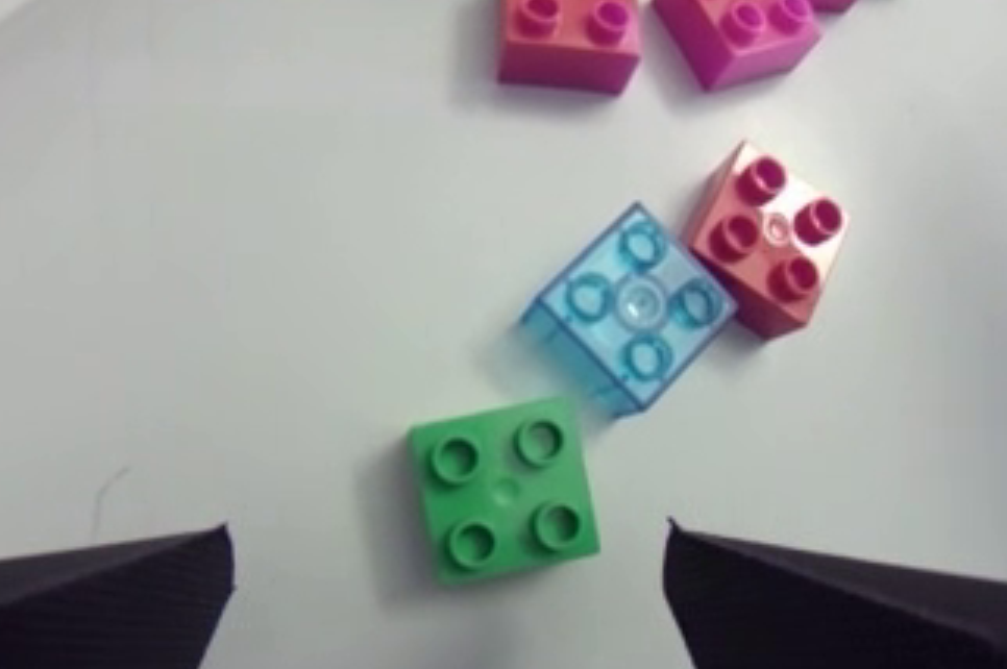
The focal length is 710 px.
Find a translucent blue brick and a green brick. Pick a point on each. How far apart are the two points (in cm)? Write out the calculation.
Translucent blue brick: at (633, 311), depth: about 13.8 cm
Green brick: at (498, 464), depth: about 13.9 cm
Gap in the image plane: about 4.1 cm
Depth gap = 13.9 - 13.8 = 0.1 cm
Distance = sqrt(gap in the image plane^2 + depth gap^2) = sqrt(4.1^2 + 0.1^2) = 4.1 cm
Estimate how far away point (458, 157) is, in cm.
16.1
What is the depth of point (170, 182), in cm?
15.9
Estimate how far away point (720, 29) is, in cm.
14.8
